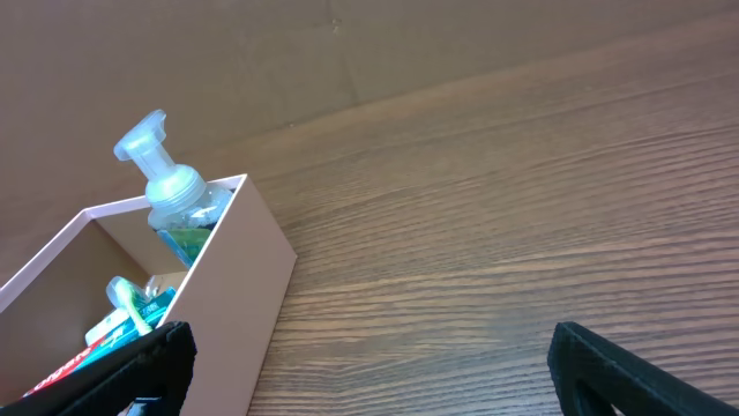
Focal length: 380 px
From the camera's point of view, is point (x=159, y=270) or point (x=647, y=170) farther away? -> point (x=159, y=270)
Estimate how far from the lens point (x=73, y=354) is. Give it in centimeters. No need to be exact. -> approx. 33 centimetres
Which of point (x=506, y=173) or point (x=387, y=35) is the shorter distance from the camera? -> point (x=506, y=173)
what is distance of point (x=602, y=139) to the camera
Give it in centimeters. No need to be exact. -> approx. 37 centimetres
